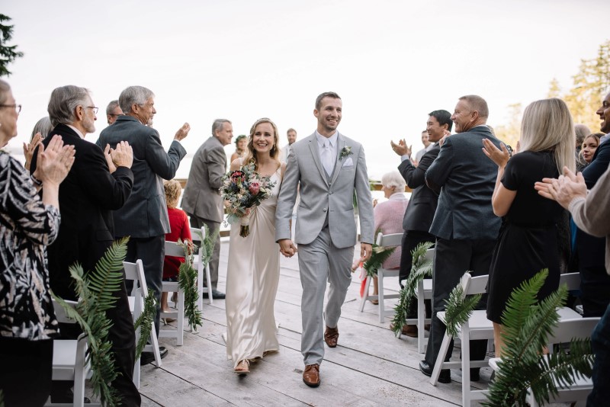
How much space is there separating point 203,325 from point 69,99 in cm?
273

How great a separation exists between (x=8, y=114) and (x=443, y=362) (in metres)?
2.88

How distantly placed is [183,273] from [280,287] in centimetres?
217

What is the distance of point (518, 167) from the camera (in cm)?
256

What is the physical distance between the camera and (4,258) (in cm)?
173

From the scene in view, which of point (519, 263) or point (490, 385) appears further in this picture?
point (519, 263)

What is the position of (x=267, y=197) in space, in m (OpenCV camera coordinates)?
(-0.29, -0.04, 3.76)

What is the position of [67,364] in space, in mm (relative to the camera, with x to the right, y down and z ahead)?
(-1131, 768, 2328)

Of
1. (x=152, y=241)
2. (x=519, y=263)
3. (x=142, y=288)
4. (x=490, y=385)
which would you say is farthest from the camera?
(x=152, y=241)

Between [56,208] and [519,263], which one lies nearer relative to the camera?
[56,208]

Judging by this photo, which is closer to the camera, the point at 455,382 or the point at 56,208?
the point at 56,208

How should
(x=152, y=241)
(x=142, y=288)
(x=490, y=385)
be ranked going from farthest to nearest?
(x=152, y=241)
(x=142, y=288)
(x=490, y=385)

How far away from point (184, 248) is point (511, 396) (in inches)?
120

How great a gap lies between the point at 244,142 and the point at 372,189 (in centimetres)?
362

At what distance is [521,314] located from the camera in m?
1.74

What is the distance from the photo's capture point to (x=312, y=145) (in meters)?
3.66

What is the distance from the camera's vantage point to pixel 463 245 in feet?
11.2

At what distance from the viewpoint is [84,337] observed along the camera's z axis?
6.96 ft

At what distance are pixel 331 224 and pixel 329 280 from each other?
0.54 metres

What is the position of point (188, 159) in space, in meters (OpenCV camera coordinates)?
(-8.93, -3.37, 37.53)

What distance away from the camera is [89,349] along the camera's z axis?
2064 mm

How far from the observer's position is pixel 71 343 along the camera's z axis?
2588 mm

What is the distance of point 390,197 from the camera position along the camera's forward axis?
16.9 feet
